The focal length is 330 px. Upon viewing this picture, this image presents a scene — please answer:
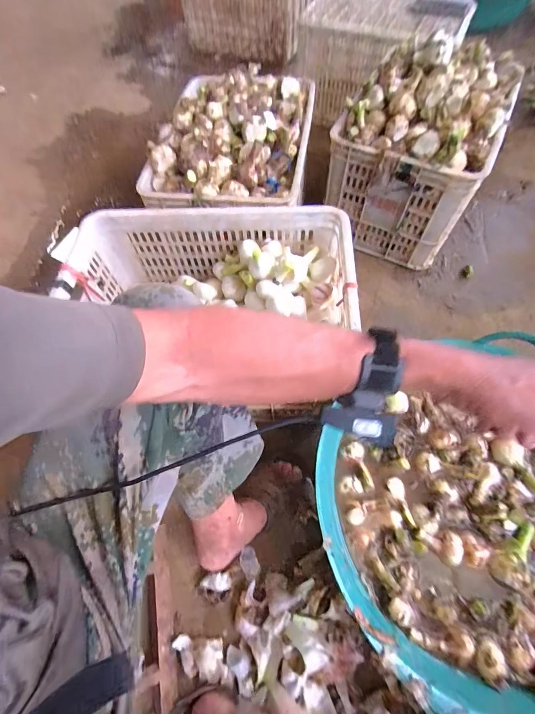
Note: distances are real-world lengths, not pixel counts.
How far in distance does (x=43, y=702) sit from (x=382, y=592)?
16.75 inches

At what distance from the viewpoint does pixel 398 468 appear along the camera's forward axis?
566mm

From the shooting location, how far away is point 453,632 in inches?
18.42

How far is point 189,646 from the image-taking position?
21.24 inches

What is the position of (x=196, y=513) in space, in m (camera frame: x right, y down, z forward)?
(-0.109, 0.240, 0.494)

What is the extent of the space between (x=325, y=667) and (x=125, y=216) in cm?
87.9

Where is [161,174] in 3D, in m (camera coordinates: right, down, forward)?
(-0.242, -0.416, 0.749)

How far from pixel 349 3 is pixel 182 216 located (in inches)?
42.53

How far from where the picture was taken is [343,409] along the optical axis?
0.30 metres

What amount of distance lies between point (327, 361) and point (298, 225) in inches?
19.25

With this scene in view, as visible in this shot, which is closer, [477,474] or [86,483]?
[86,483]

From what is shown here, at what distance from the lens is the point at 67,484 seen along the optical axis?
1.130ft

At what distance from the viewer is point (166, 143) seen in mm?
761

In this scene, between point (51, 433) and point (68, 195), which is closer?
point (51, 433)

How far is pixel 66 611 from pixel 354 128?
947 mm

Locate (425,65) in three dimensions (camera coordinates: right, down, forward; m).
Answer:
(0.351, -0.649, 0.739)

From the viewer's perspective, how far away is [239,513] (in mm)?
532

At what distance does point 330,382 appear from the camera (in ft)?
0.91

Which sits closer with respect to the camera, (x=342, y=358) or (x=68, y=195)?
(x=342, y=358)

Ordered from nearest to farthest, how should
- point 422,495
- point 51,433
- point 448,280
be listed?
1. point 51,433
2. point 422,495
3. point 448,280

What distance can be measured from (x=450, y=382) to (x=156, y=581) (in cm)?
60.0

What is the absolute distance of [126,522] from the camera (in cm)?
34.1

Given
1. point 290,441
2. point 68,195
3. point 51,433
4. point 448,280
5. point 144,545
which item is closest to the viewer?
point 51,433
